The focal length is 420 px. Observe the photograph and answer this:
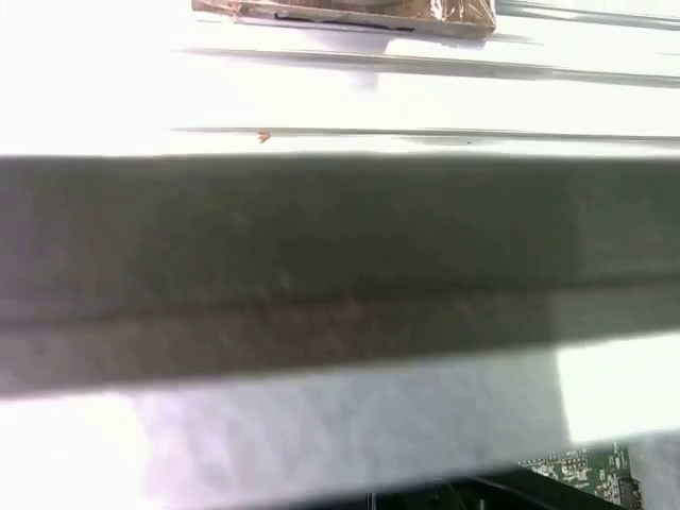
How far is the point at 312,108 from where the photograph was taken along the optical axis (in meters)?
0.207

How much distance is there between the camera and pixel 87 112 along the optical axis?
186 millimetres

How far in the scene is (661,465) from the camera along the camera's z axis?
0.217m

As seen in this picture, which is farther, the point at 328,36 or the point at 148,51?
the point at 328,36

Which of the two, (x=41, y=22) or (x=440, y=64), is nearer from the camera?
(x=41, y=22)

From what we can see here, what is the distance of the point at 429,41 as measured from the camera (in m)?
0.226

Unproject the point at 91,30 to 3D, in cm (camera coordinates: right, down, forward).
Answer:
(-11.1, -10.4, 18.8)

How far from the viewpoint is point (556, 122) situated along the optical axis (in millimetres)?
236

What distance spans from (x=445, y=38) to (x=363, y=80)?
0.056m

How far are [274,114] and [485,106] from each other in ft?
0.373

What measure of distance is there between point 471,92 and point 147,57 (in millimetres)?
164

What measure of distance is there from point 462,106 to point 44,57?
201mm

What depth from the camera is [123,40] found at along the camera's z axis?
19.1 centimetres

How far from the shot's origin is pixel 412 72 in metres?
0.221

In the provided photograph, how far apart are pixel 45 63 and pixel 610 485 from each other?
320 mm

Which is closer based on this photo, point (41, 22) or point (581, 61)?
point (41, 22)

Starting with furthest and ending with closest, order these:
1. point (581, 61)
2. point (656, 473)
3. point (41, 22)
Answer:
1. point (581, 61)
2. point (656, 473)
3. point (41, 22)

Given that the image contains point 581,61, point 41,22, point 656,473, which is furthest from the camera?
point 581,61

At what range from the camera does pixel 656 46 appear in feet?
0.833

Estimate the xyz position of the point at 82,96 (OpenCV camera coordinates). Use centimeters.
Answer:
(-11.4, -7.4, 18.6)

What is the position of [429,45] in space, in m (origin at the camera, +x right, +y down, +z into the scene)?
(0.049, -0.116, 0.225)

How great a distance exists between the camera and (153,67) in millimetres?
193

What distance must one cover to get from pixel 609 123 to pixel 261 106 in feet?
0.650
